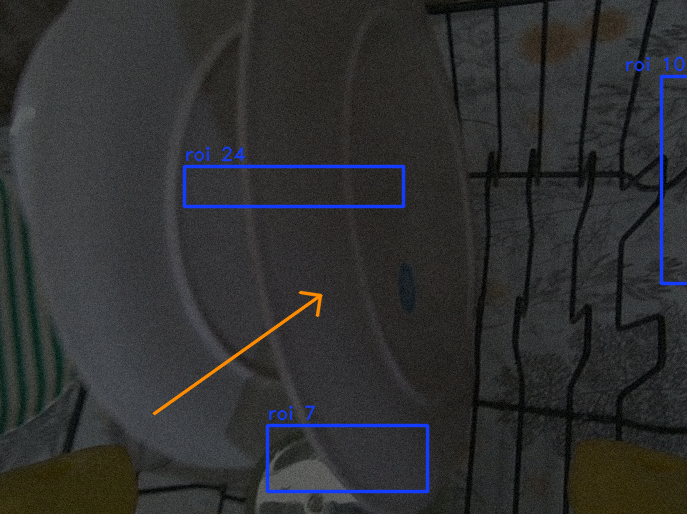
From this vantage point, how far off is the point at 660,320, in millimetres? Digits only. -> 300
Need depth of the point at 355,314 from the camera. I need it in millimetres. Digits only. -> 155
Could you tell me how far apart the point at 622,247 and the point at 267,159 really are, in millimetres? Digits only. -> 277
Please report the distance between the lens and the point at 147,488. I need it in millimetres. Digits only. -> 363
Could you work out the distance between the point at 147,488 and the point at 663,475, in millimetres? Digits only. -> 370
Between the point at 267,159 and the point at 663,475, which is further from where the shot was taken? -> point at 267,159
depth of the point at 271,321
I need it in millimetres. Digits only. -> 124
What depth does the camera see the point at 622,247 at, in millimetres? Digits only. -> 322
